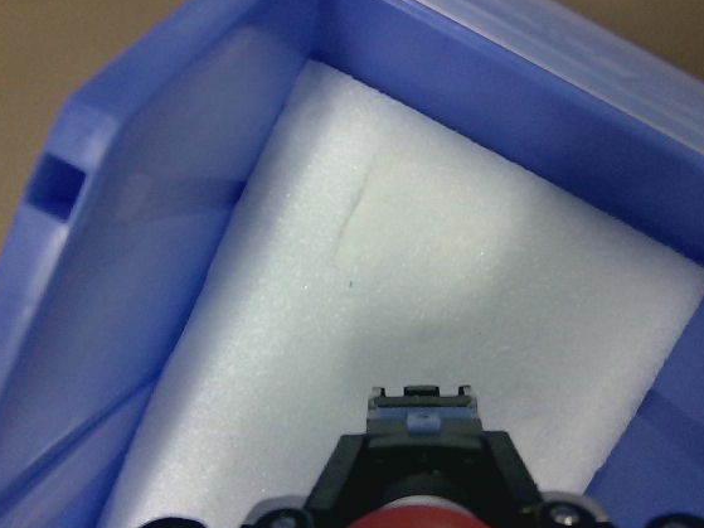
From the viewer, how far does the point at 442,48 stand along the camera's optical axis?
0.18m

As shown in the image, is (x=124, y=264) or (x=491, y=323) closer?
(x=124, y=264)

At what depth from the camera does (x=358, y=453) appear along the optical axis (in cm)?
14.3

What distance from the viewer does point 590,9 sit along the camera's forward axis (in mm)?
231

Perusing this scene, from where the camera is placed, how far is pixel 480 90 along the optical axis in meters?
0.19

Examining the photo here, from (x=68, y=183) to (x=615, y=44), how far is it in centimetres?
16.5

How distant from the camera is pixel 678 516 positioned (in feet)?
0.34

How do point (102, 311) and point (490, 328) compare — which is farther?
point (490, 328)

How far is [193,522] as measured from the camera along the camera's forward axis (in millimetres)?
111

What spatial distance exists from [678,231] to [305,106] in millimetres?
145

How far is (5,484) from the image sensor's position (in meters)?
0.14

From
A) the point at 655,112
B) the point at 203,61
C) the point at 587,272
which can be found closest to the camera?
the point at 203,61

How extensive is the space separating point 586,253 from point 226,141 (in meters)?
0.14

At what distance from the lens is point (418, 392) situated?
0.569 ft

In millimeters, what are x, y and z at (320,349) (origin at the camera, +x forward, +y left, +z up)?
(225, 12, -33)

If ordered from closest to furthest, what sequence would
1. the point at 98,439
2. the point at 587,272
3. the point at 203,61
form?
the point at 203,61 → the point at 98,439 → the point at 587,272

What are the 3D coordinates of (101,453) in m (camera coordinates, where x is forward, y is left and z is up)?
(0.207, 0.087, -0.066)

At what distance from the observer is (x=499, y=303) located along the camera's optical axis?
0.22 meters

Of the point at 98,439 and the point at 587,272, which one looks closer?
the point at 98,439

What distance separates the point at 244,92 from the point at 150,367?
0.11 metres

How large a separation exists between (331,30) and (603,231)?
0.12 meters

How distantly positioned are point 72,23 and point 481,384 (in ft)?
0.72

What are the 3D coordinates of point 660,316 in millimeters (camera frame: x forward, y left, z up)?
(218, -117, -20)
